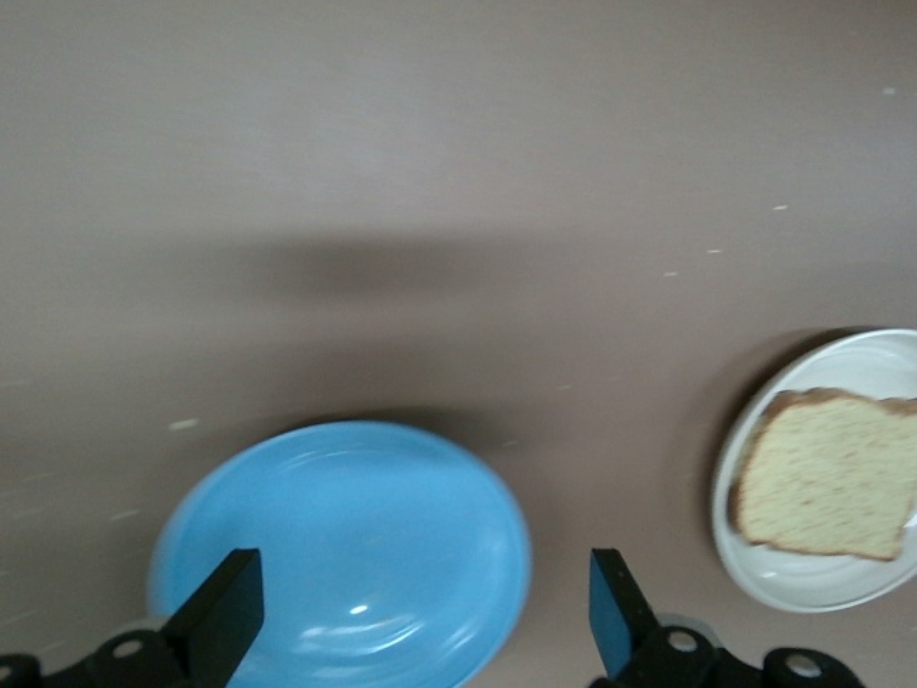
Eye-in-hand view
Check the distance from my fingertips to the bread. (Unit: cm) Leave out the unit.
32.8
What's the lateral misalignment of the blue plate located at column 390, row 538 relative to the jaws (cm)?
left 3.3
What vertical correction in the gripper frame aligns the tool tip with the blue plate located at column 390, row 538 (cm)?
down 6.2
